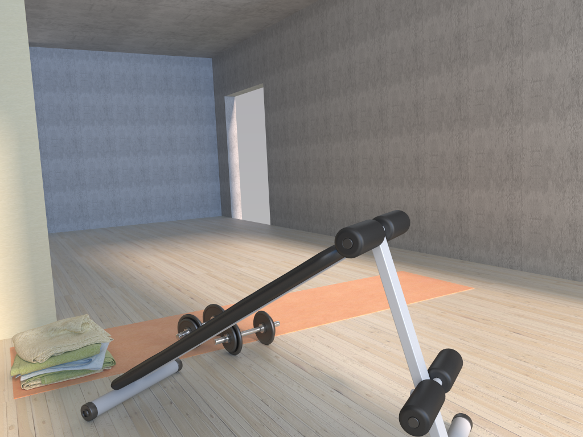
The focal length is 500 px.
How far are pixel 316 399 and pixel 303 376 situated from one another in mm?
219

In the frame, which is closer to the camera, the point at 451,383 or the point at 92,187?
the point at 451,383

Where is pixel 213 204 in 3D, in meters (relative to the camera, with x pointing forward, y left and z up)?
(9.01, 1.40, 0.25)

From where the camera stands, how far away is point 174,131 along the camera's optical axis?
856 centimetres

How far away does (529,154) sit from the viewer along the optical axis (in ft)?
12.3

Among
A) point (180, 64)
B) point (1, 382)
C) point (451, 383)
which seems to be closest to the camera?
point (451, 383)

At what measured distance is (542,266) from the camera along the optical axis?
3.74 m

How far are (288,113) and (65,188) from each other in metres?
3.73

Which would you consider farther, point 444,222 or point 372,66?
point 372,66

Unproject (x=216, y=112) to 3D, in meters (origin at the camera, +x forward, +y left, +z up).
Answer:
(8.87, 1.32, 1.86)

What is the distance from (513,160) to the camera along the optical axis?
12.7 ft

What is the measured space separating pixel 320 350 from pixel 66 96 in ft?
22.3

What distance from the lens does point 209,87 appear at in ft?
28.9

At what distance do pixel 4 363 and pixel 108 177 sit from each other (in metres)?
5.96

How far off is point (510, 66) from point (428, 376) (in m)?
3.09

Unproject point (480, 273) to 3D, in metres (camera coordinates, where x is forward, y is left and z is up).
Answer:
(3.88, -1.45, -0.42)

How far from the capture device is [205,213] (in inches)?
352

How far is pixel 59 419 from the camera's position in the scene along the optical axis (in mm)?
1897

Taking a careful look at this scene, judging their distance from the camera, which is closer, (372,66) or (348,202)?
(372,66)

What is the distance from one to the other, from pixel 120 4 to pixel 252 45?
2194mm

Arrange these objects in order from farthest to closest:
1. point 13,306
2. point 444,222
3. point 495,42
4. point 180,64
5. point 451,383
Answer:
1. point 180,64
2. point 444,222
3. point 495,42
4. point 13,306
5. point 451,383

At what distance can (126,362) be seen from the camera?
2.42m

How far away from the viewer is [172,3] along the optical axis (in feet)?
18.9
